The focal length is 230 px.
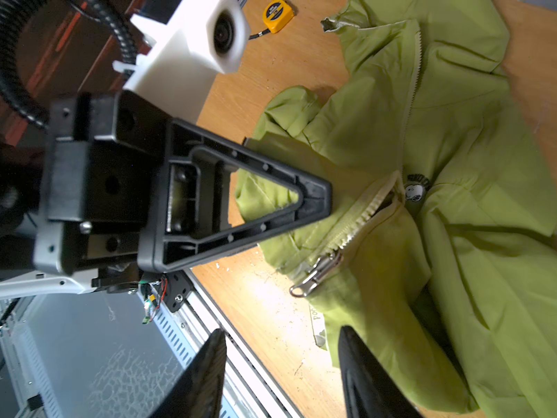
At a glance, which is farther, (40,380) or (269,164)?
(40,380)

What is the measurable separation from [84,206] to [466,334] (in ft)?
1.240

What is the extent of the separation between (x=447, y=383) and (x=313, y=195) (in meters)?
0.267

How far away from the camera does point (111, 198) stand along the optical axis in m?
0.090

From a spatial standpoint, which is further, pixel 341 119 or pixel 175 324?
pixel 175 324

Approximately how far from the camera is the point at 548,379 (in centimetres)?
25.1

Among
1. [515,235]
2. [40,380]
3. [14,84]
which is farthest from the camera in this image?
[40,380]

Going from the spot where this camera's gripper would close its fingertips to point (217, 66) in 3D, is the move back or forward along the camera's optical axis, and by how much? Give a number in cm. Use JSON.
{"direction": "forward", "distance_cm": 3.6}

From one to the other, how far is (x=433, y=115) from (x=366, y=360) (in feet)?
1.285

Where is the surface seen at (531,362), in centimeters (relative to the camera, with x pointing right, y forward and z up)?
(28.0, 25.7, -15.9)

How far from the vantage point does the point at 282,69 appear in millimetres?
502

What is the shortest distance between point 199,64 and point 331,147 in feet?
0.895

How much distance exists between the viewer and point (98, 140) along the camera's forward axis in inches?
3.24

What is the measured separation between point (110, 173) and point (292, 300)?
0.379 m

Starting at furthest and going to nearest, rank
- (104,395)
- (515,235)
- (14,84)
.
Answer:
(104,395) → (515,235) → (14,84)

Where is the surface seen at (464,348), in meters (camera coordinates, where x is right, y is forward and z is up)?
(0.219, 0.276, -0.155)

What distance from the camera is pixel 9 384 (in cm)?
64.2

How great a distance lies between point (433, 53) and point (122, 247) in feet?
1.483

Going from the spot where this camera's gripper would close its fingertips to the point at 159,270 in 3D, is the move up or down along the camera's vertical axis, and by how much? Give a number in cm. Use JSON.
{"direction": "up", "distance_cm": 2.4}

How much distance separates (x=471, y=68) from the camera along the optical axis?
1.123 ft

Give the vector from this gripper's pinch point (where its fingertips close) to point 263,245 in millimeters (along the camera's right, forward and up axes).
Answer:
(-6, 17, 33)

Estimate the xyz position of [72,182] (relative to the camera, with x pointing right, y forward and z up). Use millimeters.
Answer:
(-72, 81, 9)

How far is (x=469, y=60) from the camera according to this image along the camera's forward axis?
34.0 cm

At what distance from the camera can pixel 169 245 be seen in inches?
4.09

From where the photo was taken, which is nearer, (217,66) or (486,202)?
(217,66)

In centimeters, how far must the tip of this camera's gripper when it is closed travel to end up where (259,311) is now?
36.7

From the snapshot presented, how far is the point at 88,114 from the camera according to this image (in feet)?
0.274
